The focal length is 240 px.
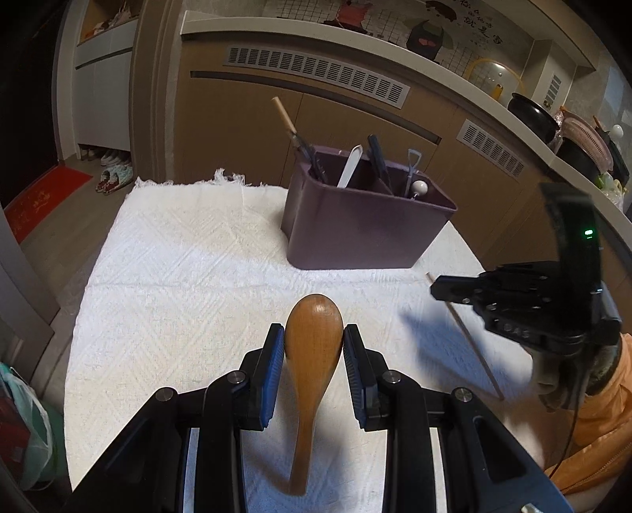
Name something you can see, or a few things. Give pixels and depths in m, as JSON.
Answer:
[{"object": "wooden spoon", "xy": [313, 355], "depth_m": 0.117}]

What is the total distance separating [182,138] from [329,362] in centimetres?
102.9

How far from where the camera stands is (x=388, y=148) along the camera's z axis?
0.670m

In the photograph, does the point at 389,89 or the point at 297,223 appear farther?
the point at 389,89

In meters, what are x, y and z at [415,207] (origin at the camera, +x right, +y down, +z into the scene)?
(0.100, -0.061, 0.222)

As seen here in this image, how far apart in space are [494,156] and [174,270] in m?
0.882

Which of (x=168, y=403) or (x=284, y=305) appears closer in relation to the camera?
(x=168, y=403)

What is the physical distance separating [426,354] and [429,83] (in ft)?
2.308

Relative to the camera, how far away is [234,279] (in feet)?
0.751

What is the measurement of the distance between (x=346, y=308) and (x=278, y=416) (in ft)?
0.411

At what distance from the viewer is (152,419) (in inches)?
2.06

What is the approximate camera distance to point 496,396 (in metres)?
0.209

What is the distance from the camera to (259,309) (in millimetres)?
215

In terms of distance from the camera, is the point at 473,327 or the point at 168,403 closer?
the point at 168,403

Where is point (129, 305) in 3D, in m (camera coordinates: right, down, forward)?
(-0.170, 0.034, 0.174)

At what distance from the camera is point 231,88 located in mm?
618

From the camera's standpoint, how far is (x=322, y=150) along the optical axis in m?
0.238

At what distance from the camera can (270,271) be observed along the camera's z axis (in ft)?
0.814
